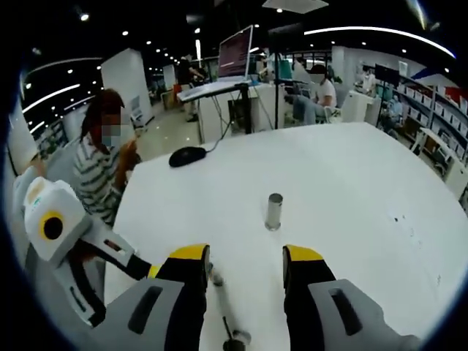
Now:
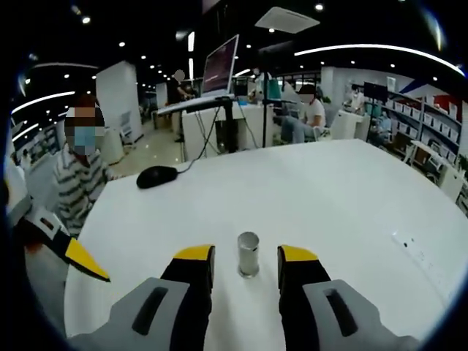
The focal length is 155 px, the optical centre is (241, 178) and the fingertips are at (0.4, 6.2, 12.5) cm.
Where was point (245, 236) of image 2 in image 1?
[272, 196]
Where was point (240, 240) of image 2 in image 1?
[269, 199]
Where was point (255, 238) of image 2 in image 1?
[280, 196]
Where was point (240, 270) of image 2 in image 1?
[267, 224]
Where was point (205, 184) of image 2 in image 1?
[231, 161]
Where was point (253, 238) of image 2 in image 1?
[278, 196]
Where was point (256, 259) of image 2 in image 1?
[279, 216]
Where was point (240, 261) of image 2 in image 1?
[268, 216]
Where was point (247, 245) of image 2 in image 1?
[274, 201]
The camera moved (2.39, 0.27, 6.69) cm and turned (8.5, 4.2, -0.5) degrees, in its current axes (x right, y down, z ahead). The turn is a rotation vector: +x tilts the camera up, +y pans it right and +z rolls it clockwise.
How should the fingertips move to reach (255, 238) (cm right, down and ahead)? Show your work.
In image 1: (280, 196)
Lens distortion: too large to triangulate
Estimated depth: about 13.2 cm
Right of the camera: about 1.3 cm
Down from the camera: about 5.3 cm
From the fingertips = (right, down, depth) - fingertips = (1.3, 5.3, 13.2) - (0.4, 6.2, 12.5) = (0.9, -0.9, 0.7) cm
If I closed now, would that point be between the fingertips? maybe
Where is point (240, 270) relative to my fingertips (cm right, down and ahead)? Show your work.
In image 1: (267, 224)
Lens distortion: too large to triangulate
Estimated depth: about 15.7 cm
Right of the camera: about 0.0 cm
Down from the camera: about 10.6 cm
From the fingertips = (right, down, depth) - fingertips = (0.0, 10.6, 15.7) - (0.4, 6.2, 12.5) = (-0.4, 4.4, 3.2) cm
If I closed now, would that point be between the fingertips? no
